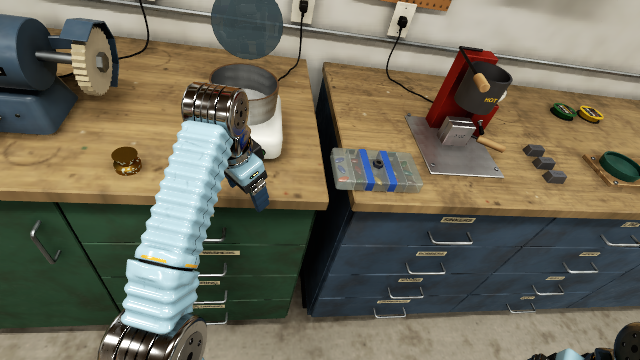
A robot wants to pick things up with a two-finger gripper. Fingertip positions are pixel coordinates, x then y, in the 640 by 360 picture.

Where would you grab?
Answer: [[109, 168], [146, 161]]

